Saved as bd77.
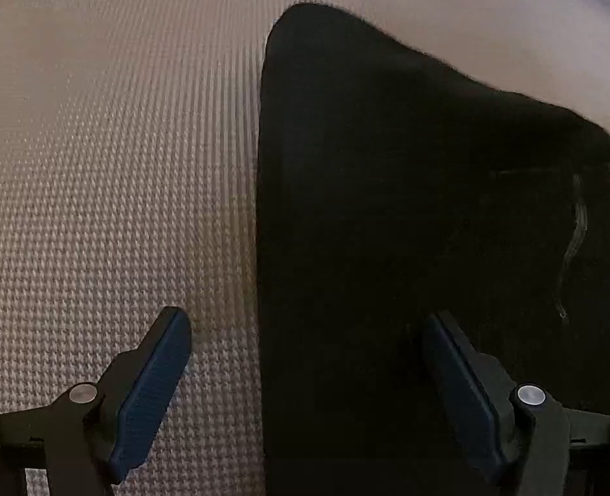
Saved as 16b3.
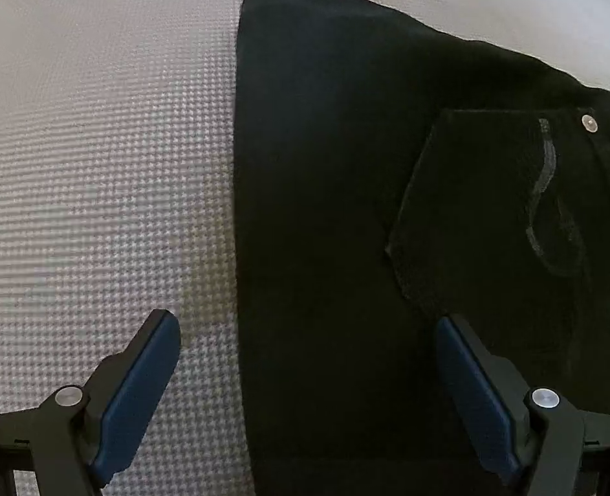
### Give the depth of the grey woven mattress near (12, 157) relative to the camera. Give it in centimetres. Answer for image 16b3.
13.1

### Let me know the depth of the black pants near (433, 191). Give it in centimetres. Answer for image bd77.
13.5

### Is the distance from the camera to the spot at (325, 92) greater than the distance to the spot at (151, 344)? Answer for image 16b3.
Yes

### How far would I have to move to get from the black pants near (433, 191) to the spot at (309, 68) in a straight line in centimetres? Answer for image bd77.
6.6

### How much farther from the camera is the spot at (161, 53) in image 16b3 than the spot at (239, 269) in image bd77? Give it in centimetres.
2.3

